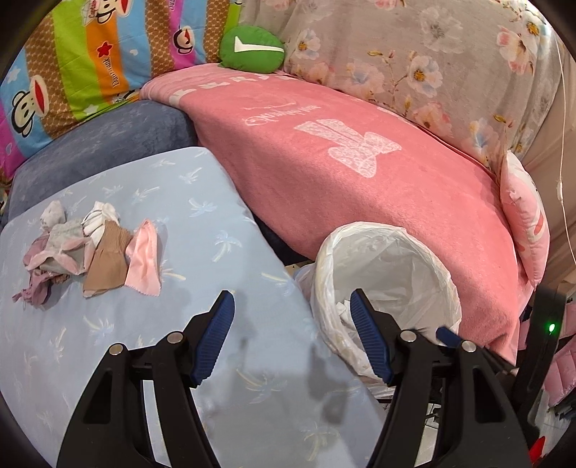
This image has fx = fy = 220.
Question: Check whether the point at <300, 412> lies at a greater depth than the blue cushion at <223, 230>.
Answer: No.

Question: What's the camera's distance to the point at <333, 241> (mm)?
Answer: About 298 millimetres.

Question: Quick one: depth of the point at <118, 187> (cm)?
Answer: About 31.3 centimetres.

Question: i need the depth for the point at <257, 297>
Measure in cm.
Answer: About 24.8 centimetres.

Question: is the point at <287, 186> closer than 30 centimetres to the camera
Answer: No.

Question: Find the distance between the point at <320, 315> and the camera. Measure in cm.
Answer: About 23.3 centimetres.

